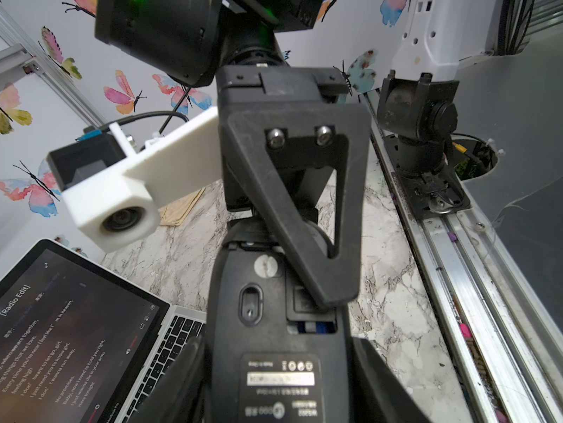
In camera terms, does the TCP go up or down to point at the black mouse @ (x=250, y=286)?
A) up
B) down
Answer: A) up
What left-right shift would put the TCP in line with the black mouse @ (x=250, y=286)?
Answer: Left: 9 millimetres.
